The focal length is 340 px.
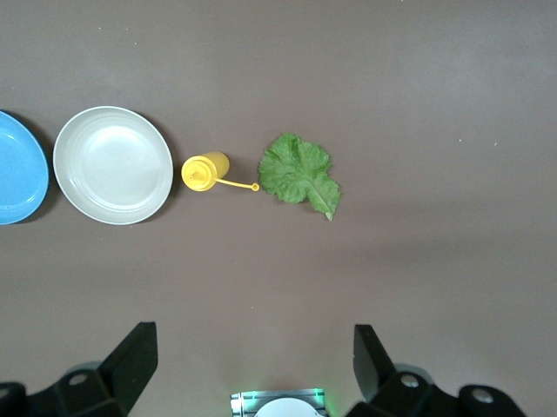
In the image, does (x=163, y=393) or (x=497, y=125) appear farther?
(x=163, y=393)

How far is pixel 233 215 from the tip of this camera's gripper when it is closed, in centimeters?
45.5

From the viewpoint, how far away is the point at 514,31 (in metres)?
0.546

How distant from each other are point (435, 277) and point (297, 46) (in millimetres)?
493

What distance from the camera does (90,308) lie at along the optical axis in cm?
64.8

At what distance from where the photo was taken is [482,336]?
68.2cm

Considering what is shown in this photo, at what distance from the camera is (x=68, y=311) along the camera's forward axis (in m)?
0.648

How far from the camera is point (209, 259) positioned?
0.629 meters

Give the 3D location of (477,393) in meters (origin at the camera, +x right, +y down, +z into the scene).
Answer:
(0.057, 0.053, 0.096)

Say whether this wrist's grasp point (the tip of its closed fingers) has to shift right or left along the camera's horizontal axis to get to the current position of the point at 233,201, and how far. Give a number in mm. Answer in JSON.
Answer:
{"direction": "left", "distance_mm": 73}

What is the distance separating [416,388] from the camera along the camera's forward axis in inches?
3.93

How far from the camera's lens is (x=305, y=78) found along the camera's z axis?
1.823 feet

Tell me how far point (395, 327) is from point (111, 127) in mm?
646

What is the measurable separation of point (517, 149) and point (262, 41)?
0.482 m

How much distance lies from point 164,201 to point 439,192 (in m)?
0.488

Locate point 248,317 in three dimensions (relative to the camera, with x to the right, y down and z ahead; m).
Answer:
(-0.063, 0.212, 0.660)

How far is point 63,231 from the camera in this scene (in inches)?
24.01

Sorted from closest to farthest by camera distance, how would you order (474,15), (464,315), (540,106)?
(474,15)
(540,106)
(464,315)

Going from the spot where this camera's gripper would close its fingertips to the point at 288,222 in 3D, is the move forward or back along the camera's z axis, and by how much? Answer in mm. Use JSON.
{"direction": "forward", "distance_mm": 452}

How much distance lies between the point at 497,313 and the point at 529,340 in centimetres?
10.1

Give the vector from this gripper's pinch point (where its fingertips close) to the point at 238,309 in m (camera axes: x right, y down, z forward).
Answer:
(-0.071, 0.135, 0.492)

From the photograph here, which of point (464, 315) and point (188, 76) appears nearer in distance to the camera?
point (188, 76)

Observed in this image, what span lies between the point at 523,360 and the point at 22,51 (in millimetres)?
1097

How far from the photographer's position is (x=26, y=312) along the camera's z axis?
0.646 meters

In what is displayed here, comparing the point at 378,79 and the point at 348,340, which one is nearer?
the point at 378,79

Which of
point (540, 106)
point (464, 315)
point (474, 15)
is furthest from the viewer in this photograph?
point (464, 315)

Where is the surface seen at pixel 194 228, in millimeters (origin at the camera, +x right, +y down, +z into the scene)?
(-157, 33, 614)
